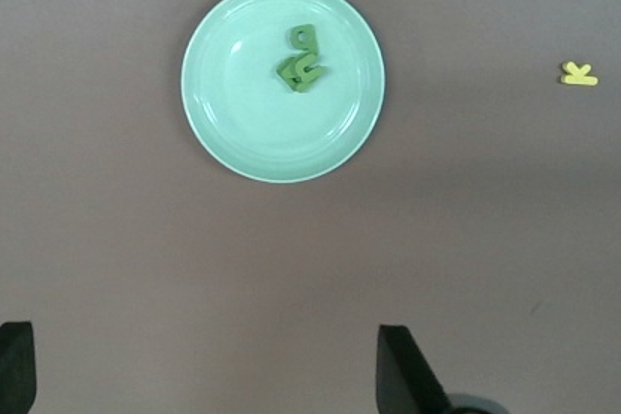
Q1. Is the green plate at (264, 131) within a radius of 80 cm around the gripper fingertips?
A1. yep

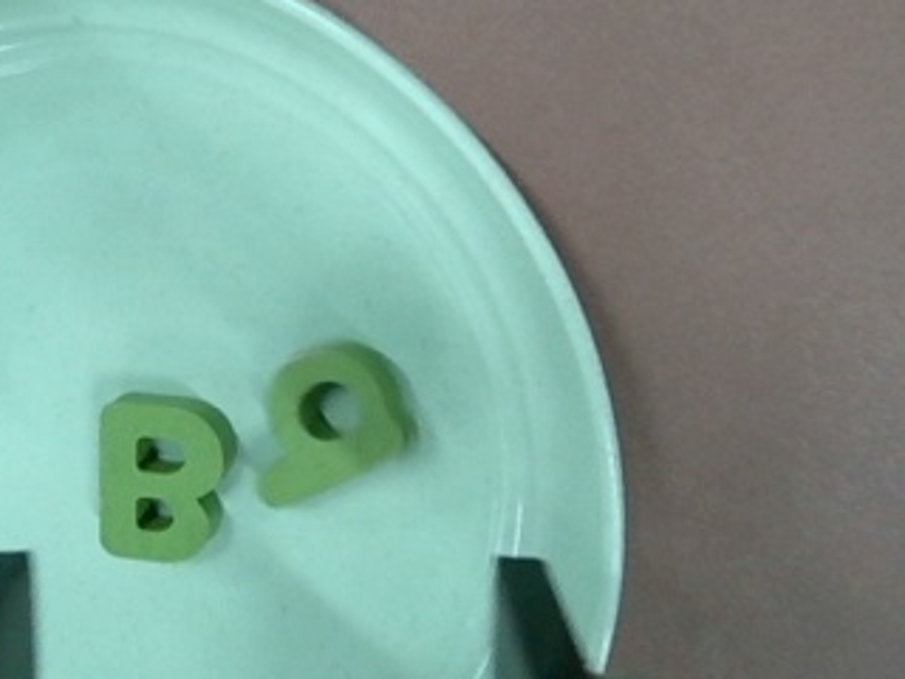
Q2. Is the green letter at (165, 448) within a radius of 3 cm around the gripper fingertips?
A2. nope

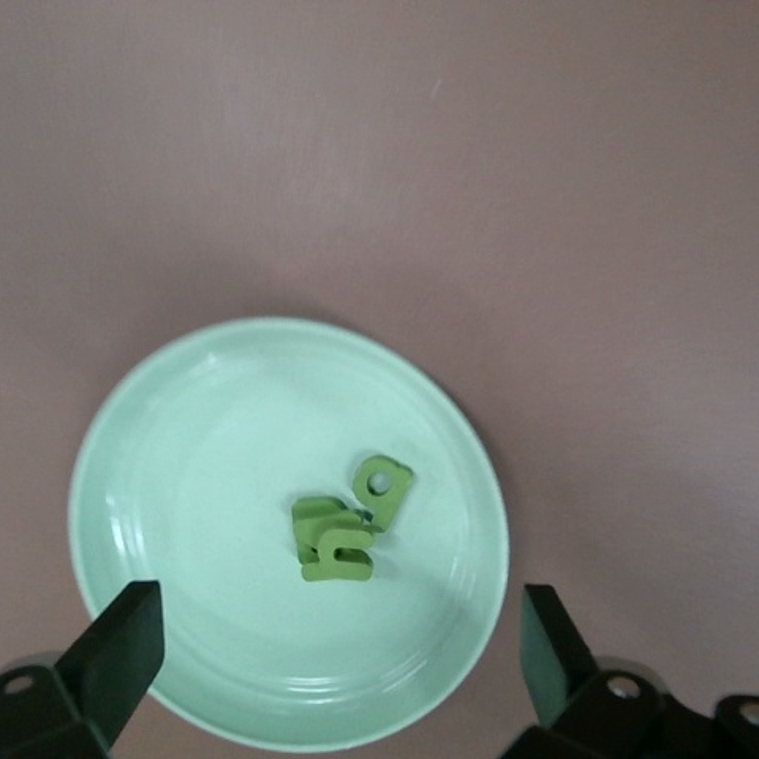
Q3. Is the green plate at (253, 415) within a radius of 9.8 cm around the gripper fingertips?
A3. nope

